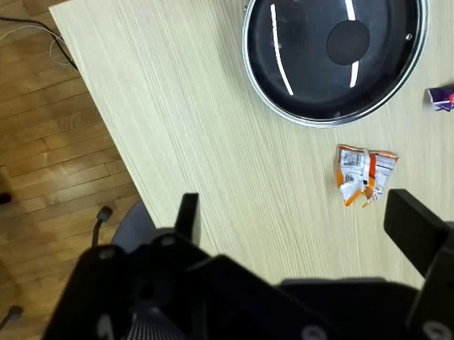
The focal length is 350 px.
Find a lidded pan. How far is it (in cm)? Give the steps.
Position in the image: (309, 65)
Endpoints: (244, 63), (416, 63)
Size in pixels = 416 - 244 = 172 px
Real size ≈ 27.4 cm
Depth = focal length · real size / size in pixels = 350 · 27.4 / 172 = 55.8 cm
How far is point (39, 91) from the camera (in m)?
1.286
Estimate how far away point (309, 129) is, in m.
0.641
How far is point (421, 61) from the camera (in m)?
0.597
